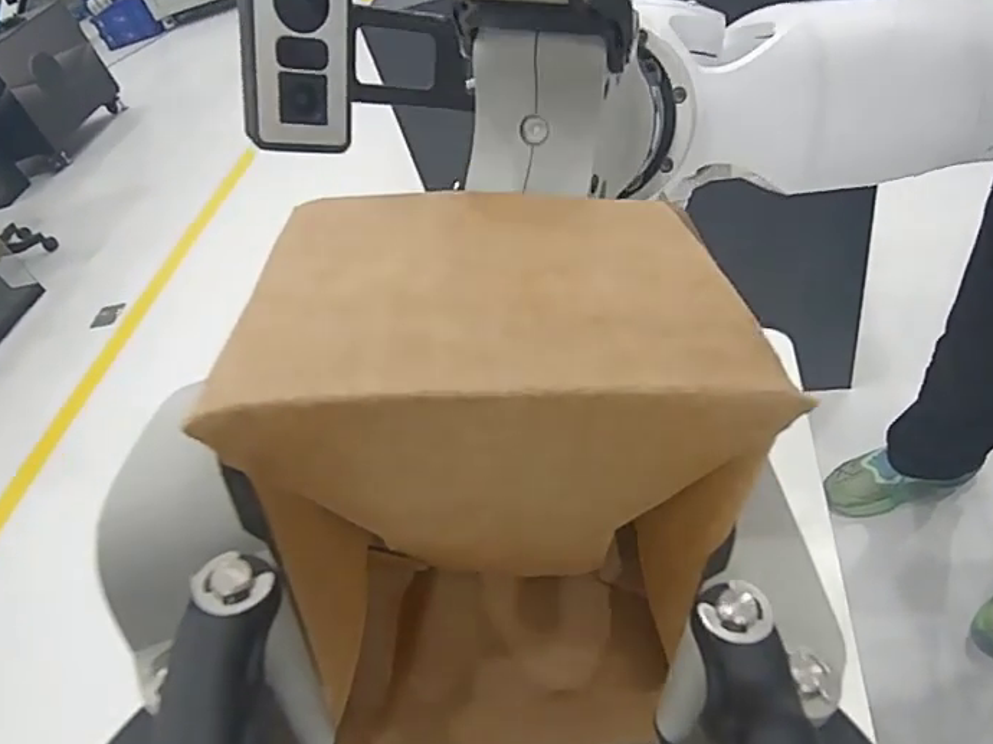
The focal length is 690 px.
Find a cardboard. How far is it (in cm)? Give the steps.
Pixel: (557, 464)
Opposite edges: (257, 489), (761, 462)
Size in pixels = √((761 − 257)² + (489 − 462)²) = 505 px
Actual size ≈ 7.6 cm
Depth = focal length × actual size ÷ size in pixels = 690 × 7.6 ÷ 505 = 10.4 cm
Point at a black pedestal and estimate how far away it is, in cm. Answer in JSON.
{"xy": [793, 258], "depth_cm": 121.9}
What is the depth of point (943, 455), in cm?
112.2
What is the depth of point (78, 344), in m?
2.390
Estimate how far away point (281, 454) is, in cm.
9.7
